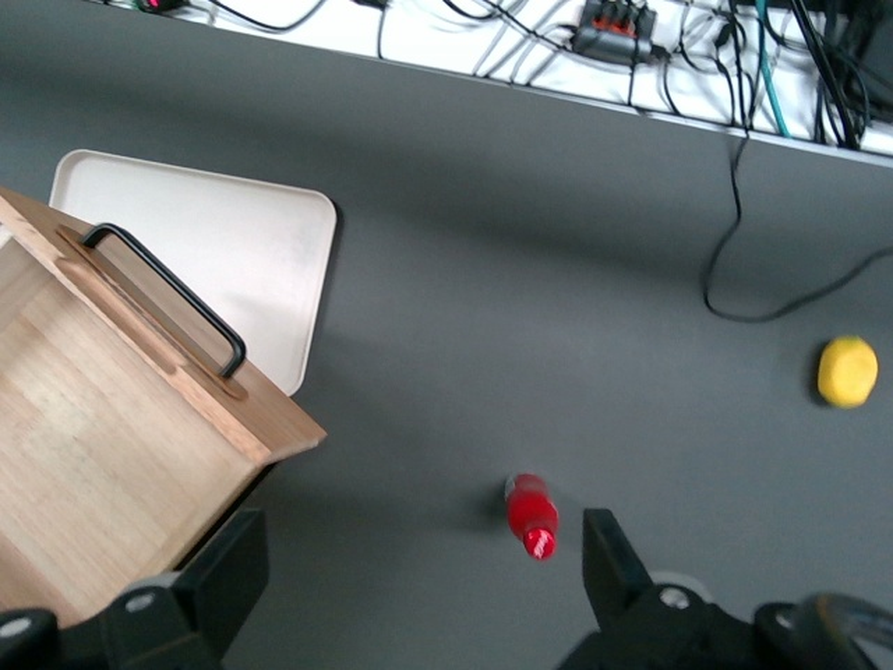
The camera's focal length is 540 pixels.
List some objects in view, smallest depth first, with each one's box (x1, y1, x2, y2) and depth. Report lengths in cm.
- wooden box: [0, 188, 325, 625], 47.9 cm
- red bottle: [505, 473, 560, 561], 52.4 cm
- yellow lemon: [818, 336, 879, 408], 61.5 cm
- white tray: [49, 149, 336, 395], 69.2 cm

